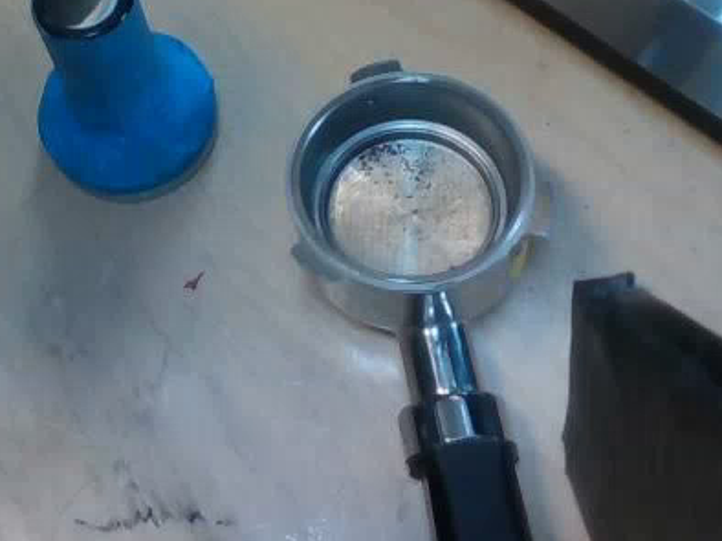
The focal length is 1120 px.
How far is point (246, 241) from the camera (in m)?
0.307
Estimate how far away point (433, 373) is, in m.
0.267
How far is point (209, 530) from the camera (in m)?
0.276
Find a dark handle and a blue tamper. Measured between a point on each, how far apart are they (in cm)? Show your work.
Dark handle: at (475, 494), depth ≈ 24.9 cm
Blue tamper: at (129, 96), depth ≈ 28.9 cm
Difference across the image ≈ 12.1 cm
Depth difference = 28.9 - 24.9 = 4.0 cm
Total distance = sqrt(difference across the image^2 + depth difference^2) = sqrt(12.1^2 + 4.0^2) = 12.7 cm
